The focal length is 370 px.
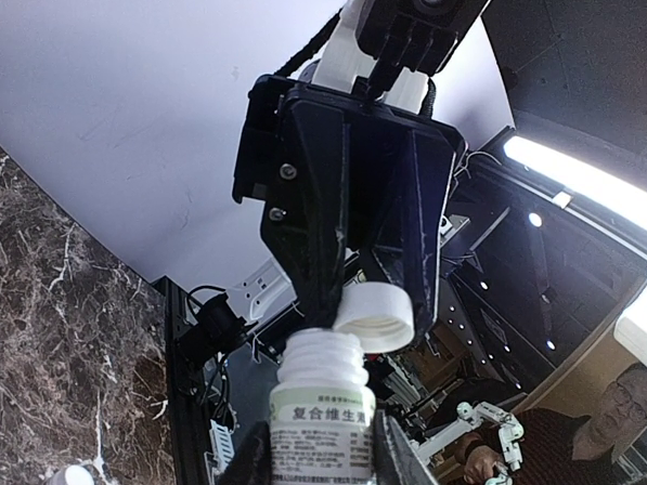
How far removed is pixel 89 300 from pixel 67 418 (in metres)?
0.21

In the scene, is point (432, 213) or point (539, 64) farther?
point (539, 64)

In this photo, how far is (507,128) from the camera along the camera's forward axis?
0.90 metres

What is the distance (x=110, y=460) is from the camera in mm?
309

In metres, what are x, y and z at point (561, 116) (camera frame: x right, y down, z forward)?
(1.785, -0.933, 2.277)

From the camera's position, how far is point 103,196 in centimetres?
63.1

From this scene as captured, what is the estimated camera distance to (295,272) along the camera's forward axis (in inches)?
5.23

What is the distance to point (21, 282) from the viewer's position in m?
0.36

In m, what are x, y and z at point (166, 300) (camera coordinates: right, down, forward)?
(-0.315, 0.117, 0.696)

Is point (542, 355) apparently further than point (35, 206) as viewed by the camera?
Yes

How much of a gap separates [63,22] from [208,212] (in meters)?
0.48

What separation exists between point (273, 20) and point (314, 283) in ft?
2.15

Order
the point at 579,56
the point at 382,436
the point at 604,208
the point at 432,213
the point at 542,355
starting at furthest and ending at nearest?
the point at 542,355 > the point at 579,56 > the point at 604,208 > the point at 432,213 > the point at 382,436

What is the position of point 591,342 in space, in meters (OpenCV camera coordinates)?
(1.940, 0.728, 2.149)

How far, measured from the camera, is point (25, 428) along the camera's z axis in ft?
0.79

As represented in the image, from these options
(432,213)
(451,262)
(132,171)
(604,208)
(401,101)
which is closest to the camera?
(432,213)

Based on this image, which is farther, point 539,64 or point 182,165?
point 539,64

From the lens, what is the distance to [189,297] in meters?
0.80

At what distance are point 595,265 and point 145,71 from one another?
12.627 feet

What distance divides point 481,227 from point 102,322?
2.595ft

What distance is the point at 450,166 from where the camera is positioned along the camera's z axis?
13.9 centimetres

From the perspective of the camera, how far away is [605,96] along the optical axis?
182.2 centimetres

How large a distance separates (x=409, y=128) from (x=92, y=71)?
63.6 centimetres
